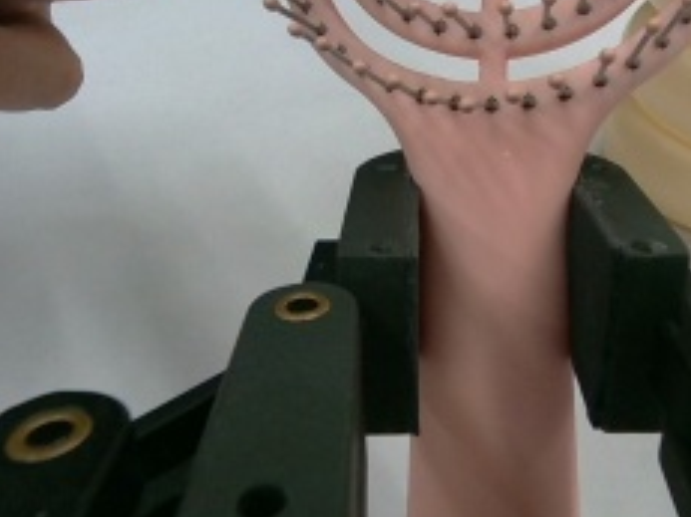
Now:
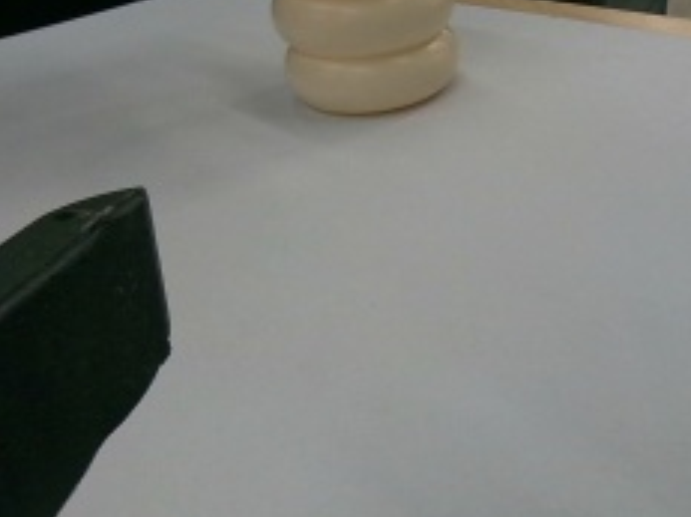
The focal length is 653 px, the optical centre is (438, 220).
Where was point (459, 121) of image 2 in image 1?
out of view
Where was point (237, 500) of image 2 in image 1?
out of view
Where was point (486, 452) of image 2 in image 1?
out of view
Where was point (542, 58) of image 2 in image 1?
out of view
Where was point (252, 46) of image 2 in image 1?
hidden
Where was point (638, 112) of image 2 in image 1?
out of view
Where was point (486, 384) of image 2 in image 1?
out of view
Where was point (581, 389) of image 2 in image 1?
out of view
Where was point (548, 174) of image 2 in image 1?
out of view
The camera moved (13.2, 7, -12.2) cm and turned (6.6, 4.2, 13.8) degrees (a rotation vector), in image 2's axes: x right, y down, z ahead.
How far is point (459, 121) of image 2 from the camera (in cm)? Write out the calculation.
In image 1: out of view, so can't triangulate
Depth by eye ≈ 34.9 cm
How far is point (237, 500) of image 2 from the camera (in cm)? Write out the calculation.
In image 1: out of view, so can't triangulate
Depth by eye ≈ 16.7 cm
